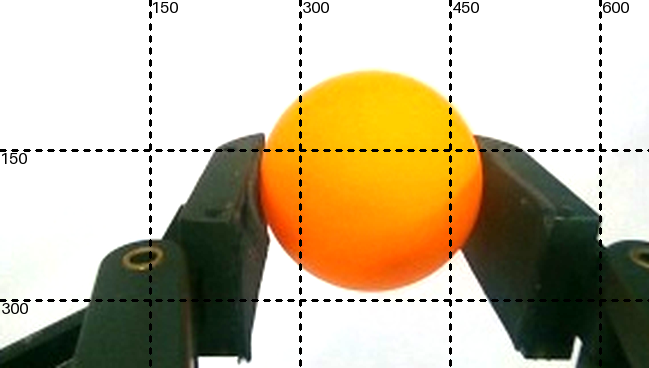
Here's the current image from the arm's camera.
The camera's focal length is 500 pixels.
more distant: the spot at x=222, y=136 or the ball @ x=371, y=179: spot at x=222, y=136
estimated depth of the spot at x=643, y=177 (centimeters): 31.8
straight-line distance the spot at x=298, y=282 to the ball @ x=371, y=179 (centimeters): 17.6
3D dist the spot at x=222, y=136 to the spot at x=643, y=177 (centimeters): 26.3
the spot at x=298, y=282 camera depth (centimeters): 24.5
